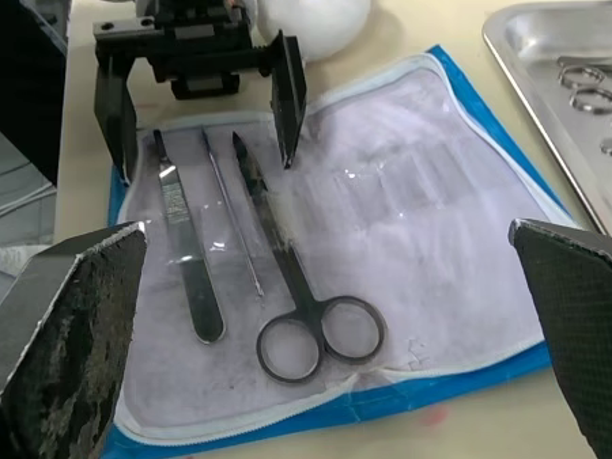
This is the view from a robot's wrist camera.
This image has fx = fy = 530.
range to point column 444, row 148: 24.4 centimetres
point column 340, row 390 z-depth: 18.2 centimetres
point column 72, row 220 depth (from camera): 23.0 centimetres
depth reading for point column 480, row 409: 18.1 centimetres
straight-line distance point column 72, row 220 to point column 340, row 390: 13.8 centimetres
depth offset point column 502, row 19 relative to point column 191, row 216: 8.8 centimetres
